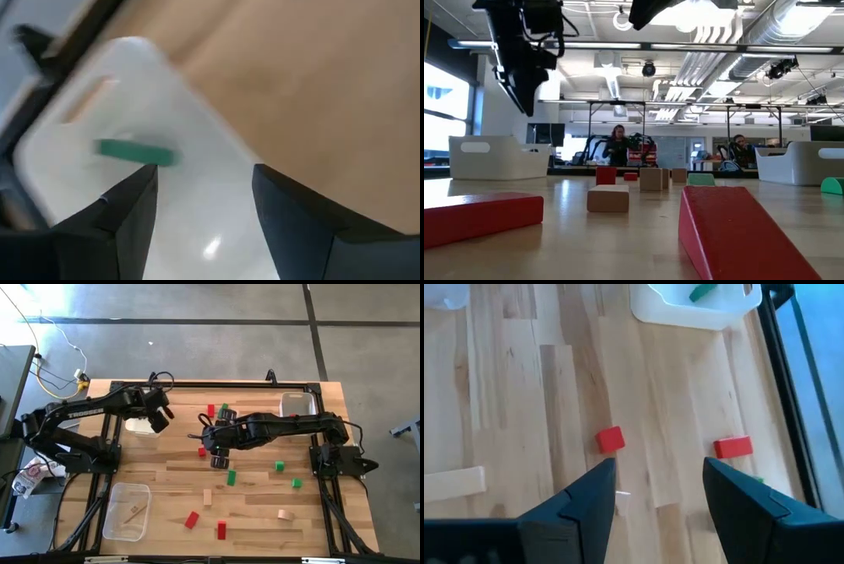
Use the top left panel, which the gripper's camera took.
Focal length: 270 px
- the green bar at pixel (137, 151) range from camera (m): 0.245
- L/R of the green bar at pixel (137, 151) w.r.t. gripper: left
